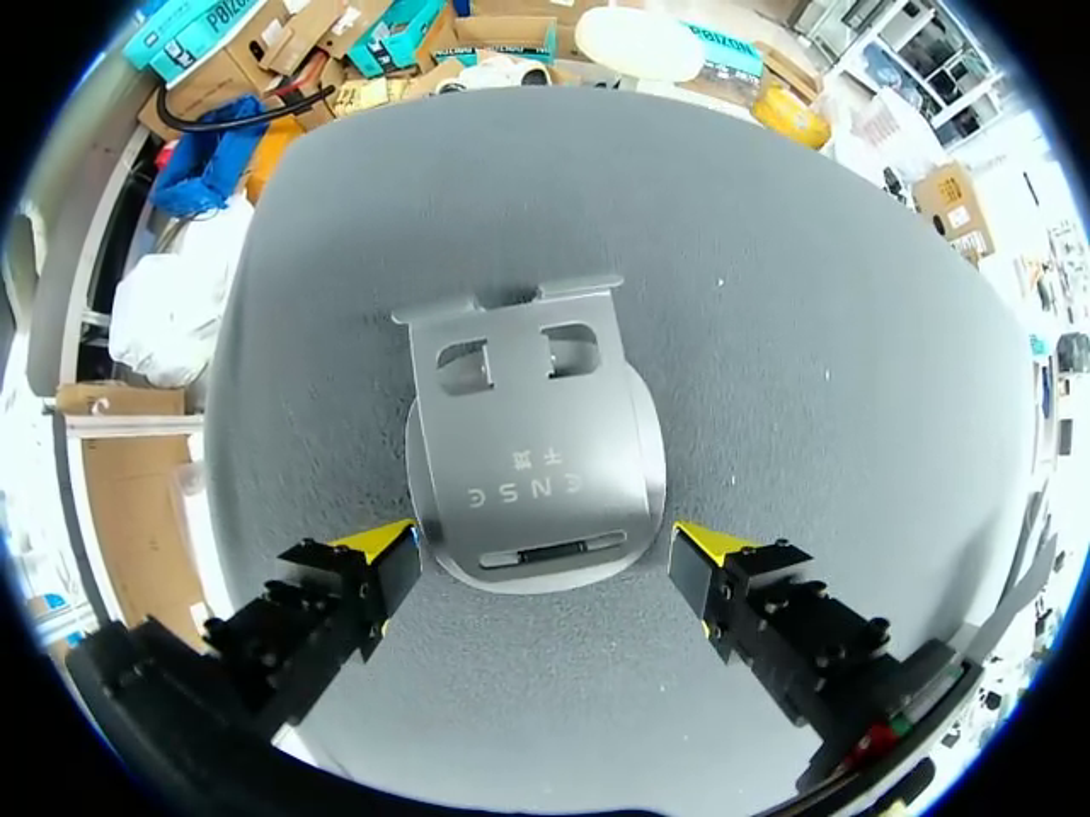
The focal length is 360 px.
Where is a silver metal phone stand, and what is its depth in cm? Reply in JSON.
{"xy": [537, 443], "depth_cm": 9.6}
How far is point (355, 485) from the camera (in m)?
0.108
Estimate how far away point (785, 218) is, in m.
0.121
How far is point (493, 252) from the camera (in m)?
0.114
